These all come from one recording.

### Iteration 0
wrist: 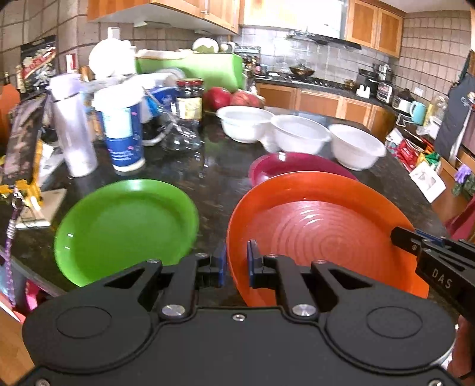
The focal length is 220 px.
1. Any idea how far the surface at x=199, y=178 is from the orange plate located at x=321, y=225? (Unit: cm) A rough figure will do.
22 centimetres
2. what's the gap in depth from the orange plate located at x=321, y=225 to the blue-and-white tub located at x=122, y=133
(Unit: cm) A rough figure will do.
12 centimetres

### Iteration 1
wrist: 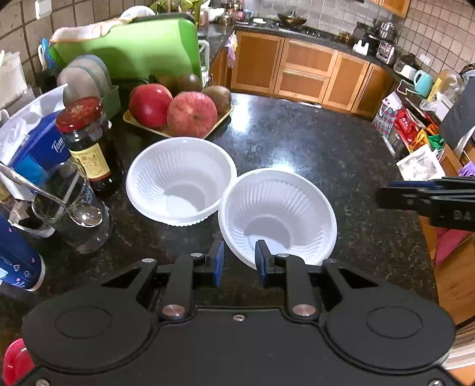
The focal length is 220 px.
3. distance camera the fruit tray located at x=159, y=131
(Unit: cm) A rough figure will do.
36 centimetres
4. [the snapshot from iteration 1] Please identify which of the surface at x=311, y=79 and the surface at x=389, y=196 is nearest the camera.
the surface at x=389, y=196
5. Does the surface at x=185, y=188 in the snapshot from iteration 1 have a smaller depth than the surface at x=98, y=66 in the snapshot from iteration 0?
yes
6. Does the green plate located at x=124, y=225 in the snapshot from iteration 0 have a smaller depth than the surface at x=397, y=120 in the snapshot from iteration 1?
yes
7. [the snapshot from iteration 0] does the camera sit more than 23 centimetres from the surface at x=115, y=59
yes
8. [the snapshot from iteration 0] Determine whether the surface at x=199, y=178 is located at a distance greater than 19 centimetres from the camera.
yes
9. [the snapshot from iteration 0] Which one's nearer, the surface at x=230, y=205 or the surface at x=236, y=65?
the surface at x=230, y=205
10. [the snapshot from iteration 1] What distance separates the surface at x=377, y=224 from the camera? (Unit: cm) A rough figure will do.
30 centimetres
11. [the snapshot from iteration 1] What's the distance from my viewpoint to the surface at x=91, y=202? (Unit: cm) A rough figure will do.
22 centimetres
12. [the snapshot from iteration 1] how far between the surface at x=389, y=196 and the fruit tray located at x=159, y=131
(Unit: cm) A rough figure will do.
36 centimetres
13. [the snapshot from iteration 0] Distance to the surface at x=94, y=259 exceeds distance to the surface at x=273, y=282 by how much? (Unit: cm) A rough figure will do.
11 centimetres
